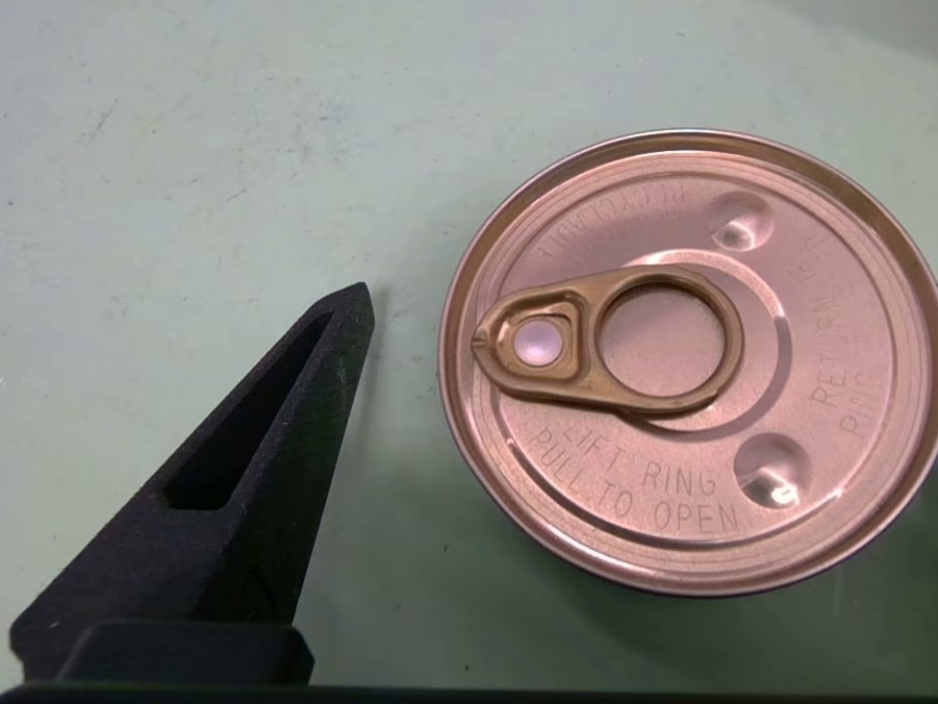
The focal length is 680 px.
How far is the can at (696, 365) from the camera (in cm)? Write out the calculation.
Physical size ~ 6.5 cm
Endpoints: (696, 130), (696, 595)
Size in the image = 595 - 130 = 465 px
Distance from the camera = focal length * physical size / size in the image = 680 * 6.5 / 465 = 9.5 cm
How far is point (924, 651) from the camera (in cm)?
10.4
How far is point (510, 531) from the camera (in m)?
0.117
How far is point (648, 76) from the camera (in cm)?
15.3
